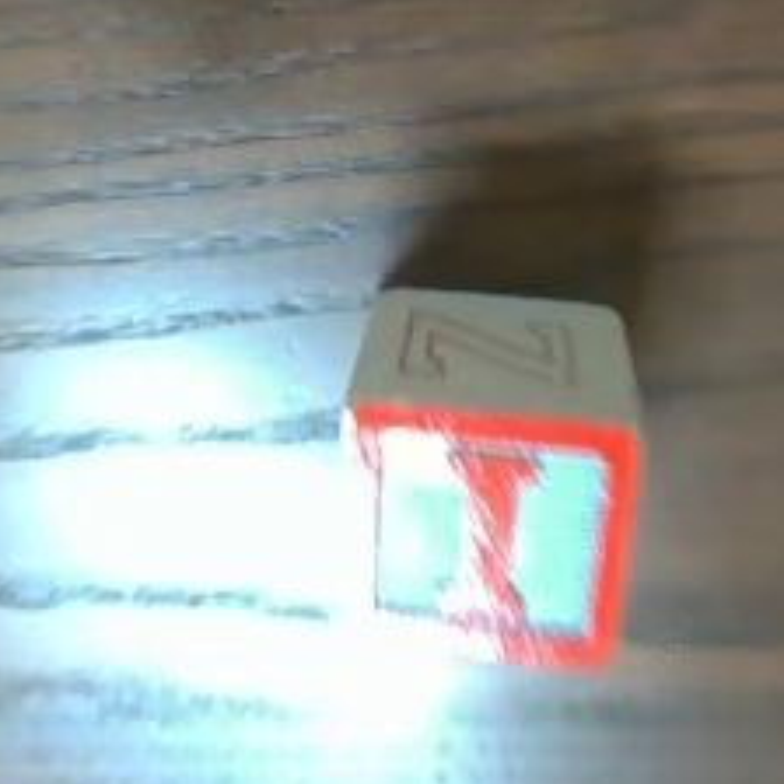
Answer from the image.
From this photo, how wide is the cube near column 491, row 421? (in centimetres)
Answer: Something like 2.7 centimetres.
